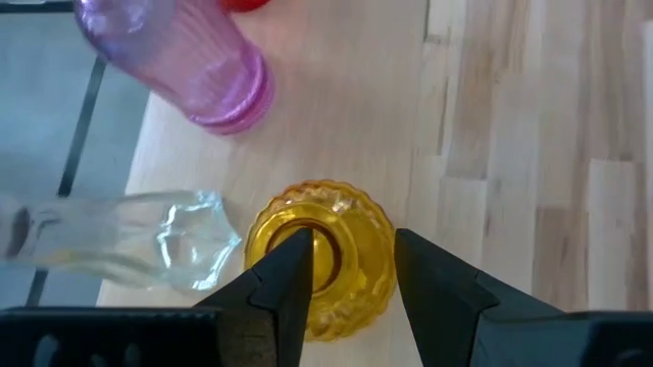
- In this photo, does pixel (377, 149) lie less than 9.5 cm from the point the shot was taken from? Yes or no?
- No
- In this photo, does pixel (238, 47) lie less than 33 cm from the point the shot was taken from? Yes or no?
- Yes
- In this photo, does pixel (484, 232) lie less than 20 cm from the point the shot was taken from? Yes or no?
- No
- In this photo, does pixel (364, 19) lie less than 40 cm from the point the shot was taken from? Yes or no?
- Yes
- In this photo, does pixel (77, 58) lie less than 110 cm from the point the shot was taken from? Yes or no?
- No
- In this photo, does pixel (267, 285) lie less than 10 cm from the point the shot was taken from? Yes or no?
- Yes
